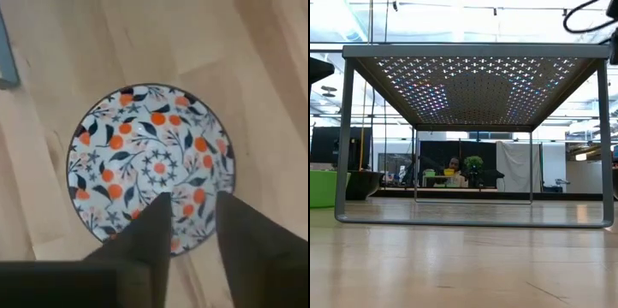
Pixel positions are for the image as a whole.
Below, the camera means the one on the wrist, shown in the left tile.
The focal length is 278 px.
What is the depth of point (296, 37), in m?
0.226
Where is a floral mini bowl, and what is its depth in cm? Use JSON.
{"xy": [155, 162], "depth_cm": 23.5}
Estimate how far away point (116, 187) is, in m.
0.230
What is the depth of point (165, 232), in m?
0.074
